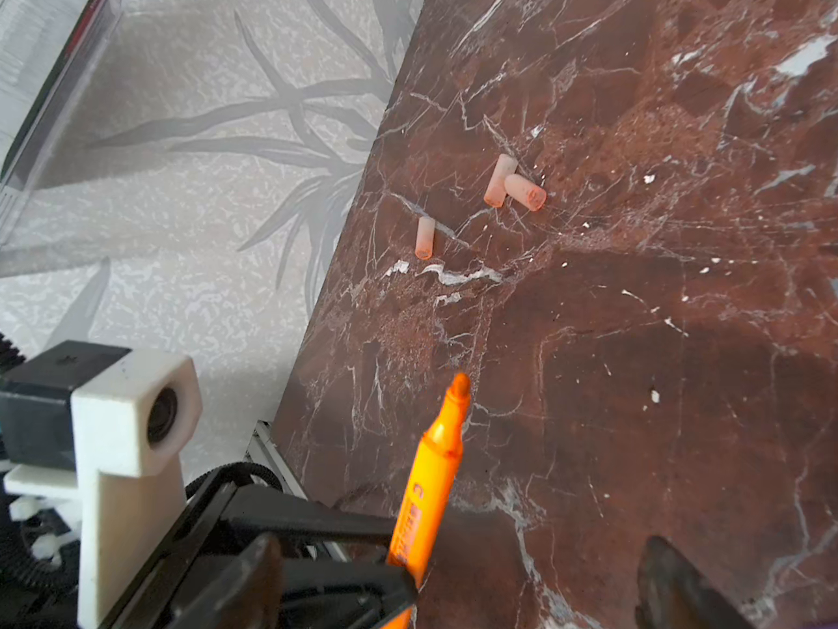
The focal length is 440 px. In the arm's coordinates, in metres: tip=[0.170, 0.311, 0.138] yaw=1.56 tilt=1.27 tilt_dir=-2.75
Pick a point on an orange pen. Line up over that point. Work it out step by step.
Orange pen: at (441, 449)
Going straight down, the gripper lands at: (721, 582)
Gap right in the picture ≈ -0.033 m
Gap up in the picture ≈ 0.034 m
Picture right, in the arm's axes = (cos(yaw), sin(yaw)) = (cos(1.56), sin(1.56)) = (0.011, 1.000)
Picture up, in the arm's axes = (-sin(yaw), cos(yaw)) = (-1.000, 0.011)
Move = gap right × picture right + gap up × picture up = -0.033 × (0.011, 1.000) + 0.034 × (-1.000, 0.011) = (-0.034, -0.033) m
Goal = tip + move = (0.170, 0.311) + (-0.034, -0.033) = (0.136, 0.278) m
Distance to move = √((-0.034)² + (-0.033)²) = 0.047 m
Lined up to begin with (within 0.02 m)? 0.047 ≥ 0.02, so no
